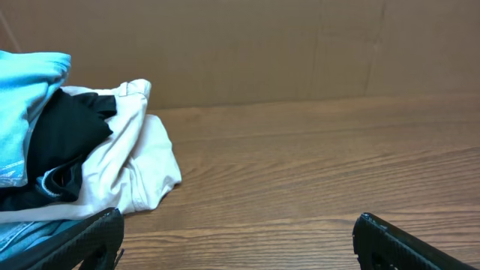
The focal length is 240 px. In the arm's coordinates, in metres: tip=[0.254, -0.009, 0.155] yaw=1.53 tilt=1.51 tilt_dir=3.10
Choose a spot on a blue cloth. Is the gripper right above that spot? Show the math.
Blue cloth: pixel (34, 72)
Going straight down, the gripper lands: below the picture
Offset right in the picture ≈ -0.266 m
Offset up in the picture ≈ 0.242 m
Picture right, in the arm's axes = (cos(yaw), sin(yaw)) = (cos(1.53), sin(1.53)) = (0.041, 0.999)
Picture up, in the arm's axes = (-sin(yaw), cos(yaw)) = (-0.999, 0.041)
Move = offset right × picture right + offset up × picture up = -0.266 × (0.041, 0.999) + 0.242 × (-0.999, 0.041) = (-0.253, -0.256) m
New position = tip + move = (0.254, -0.009) + (-0.253, -0.256) = (0.001, -0.265) m
Length of the move = √((-0.253)² + (-0.256)²) = 0.360 m
Lined up (within 0.02 m)? 0.360 ≥ 0.02, so no
